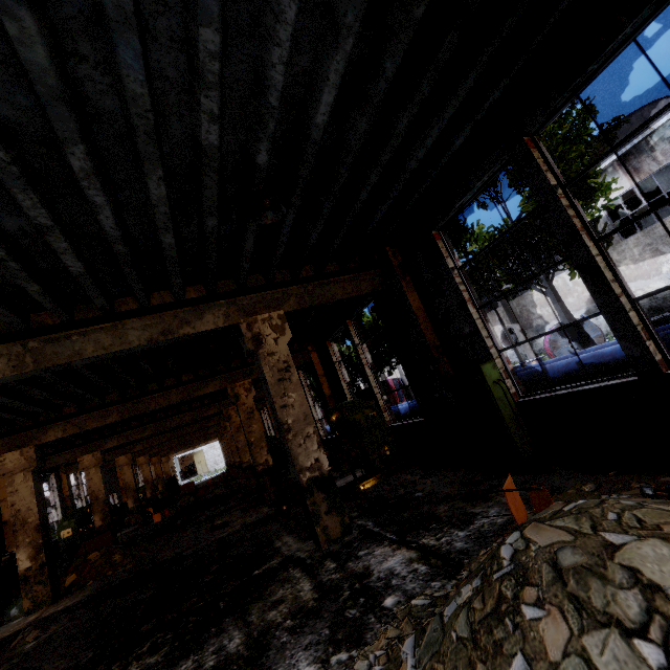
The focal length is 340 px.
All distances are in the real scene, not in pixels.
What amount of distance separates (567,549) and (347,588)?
8.89ft

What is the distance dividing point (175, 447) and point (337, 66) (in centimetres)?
3433

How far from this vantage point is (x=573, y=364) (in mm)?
6441

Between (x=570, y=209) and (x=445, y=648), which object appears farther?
(x=570, y=209)

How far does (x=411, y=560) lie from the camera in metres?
3.84

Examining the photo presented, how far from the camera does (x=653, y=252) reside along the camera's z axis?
19844 mm

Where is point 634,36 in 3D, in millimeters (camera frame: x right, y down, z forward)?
(2875, -2865, 3211)

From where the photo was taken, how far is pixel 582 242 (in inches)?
154

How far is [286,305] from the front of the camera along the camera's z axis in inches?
251

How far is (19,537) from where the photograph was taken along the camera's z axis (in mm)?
8414

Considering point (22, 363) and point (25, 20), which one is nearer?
point (25, 20)

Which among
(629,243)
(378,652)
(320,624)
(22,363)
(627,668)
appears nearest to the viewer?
(627,668)

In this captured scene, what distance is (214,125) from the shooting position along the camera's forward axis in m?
2.91

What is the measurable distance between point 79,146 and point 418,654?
4608mm

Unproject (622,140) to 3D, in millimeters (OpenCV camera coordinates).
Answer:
(2971, -2007, 3463)

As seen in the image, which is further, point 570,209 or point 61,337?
point 61,337

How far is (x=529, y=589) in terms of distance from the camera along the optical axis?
6.51 ft

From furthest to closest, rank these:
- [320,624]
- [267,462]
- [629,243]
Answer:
[629,243] → [267,462] → [320,624]

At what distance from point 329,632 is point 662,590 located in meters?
2.72

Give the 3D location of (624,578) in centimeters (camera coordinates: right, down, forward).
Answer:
(147, 124, 170)

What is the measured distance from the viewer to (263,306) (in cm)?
620

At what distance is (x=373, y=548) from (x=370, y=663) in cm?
202

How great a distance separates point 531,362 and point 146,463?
26.4 m
